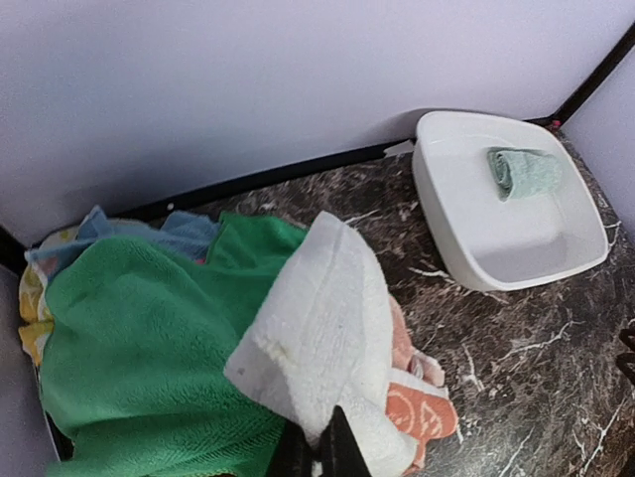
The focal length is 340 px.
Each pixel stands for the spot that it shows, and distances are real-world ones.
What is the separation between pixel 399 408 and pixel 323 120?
1.135 ft

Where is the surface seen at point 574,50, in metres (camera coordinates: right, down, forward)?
(0.538, -0.383, 0.466)

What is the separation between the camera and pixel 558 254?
1.596 feet

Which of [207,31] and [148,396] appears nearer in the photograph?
[148,396]

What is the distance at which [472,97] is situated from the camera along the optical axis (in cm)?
50.4

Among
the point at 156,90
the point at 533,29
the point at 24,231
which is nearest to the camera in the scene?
the point at 156,90

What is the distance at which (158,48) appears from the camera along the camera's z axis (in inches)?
9.38

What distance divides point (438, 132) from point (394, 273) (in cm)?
23.1

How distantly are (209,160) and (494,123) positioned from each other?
45.9 cm

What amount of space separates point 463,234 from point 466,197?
2.73 inches

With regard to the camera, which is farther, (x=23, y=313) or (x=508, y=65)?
(x=508, y=65)

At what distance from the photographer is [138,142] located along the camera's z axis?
32.1cm

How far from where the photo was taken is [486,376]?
1.246ft

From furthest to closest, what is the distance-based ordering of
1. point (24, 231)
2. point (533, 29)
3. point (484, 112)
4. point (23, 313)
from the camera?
point (484, 112) → point (533, 29) → point (24, 231) → point (23, 313)

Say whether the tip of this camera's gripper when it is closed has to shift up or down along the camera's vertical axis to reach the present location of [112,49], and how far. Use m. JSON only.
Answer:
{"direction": "up", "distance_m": 0.210}

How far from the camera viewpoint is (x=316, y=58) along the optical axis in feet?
1.058

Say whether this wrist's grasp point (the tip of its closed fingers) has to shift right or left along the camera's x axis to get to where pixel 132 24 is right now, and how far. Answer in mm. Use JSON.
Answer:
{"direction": "left", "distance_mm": 142}

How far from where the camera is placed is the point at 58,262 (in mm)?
226

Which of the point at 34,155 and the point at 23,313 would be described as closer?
the point at 34,155

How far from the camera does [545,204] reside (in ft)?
1.738

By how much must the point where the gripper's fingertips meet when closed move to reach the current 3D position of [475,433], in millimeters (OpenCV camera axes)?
(207, 189, 252)

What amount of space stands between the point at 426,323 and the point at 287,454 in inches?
14.55

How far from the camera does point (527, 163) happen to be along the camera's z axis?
1.617ft

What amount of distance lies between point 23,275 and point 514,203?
0.747 metres

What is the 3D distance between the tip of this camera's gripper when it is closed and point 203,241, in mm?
268

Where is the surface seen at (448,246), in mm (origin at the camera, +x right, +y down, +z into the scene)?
(171, 9, 393)

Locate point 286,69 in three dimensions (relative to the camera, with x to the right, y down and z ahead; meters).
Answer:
(-0.024, -0.176, 0.321)
